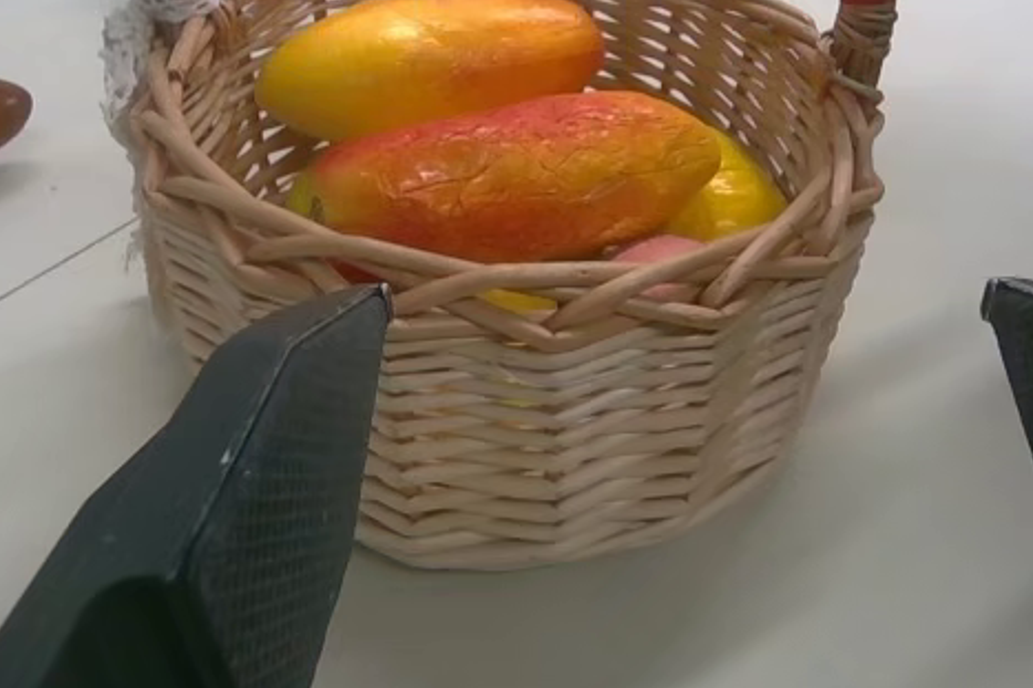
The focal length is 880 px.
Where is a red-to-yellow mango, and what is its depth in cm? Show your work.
Pixel: (401, 60)
Edges: (254, 91), (594, 21)
Size in the image = √((594 − 254)² + (91 − 21)²) = 347 px
Real size ≈ 11.1 cm
Depth = focal length × real size / size in the image = 880 × 11.1 / 347 = 28.1 cm
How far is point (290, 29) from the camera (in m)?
0.278
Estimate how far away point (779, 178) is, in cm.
28.1
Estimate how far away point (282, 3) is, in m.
0.271
